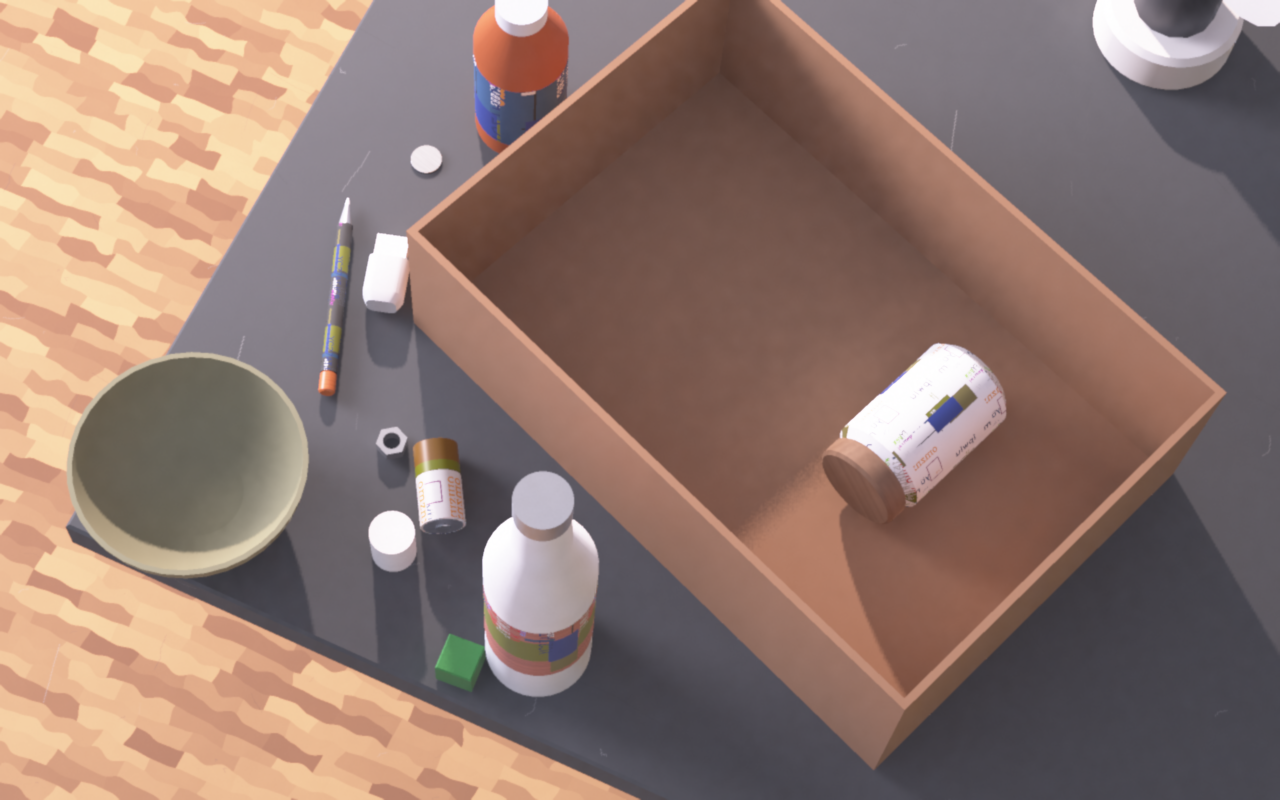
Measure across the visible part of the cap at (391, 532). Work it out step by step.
Physical size ≈ 3.5 cm
Edge pixels: (389, 511), (395, 571)
Apparent size = √((395 - 389)² + (571 - 511)²) = 60 px
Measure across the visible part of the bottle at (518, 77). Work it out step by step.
Physical size ≈ 5.5 cm
Edge pixels: (474, 77), (567, 77)
Apparent size = 567 - 474 = 93 px
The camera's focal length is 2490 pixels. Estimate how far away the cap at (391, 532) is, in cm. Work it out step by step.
Depth = focal length × physical size / apparent size = 2490 × 3.5 / 60 = 145.2 cm
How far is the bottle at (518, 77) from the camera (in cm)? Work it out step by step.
Depth = focal length × physical size / apparent size = 2490 × 5.5 / 93 = 147.3 cm
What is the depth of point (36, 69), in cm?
255.8
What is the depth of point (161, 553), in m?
1.42
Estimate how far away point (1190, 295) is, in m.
1.52
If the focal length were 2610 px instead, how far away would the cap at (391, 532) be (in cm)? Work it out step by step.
Depth = focal length × physical size / apparent size = 2610 × 3.5 / 60 = 152.2 cm
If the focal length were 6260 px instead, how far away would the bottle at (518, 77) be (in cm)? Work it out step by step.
Depth = focal length × physical size / apparent size = 6260 × 5.5 / 93 = 370.2 cm
